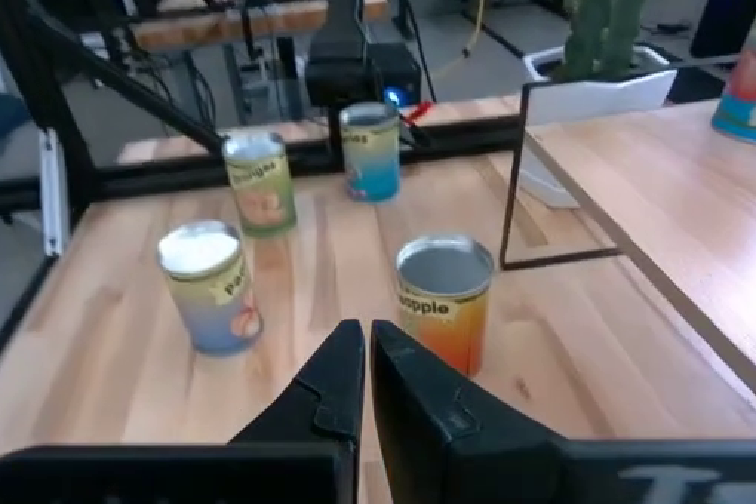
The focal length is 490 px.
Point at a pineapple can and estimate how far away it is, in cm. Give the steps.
Location: (446, 303)
Endpoints: (399, 305), (486, 305)
Apparent span = 486 - 399 = 87 px
Physical span ~ 5.9 cm
Distance from the camera = focal length * physical span / apparent span = 490 * 5.9 / 87 = 33.2 cm
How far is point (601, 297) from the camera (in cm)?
42.9
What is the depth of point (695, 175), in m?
0.30
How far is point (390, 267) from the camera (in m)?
0.49
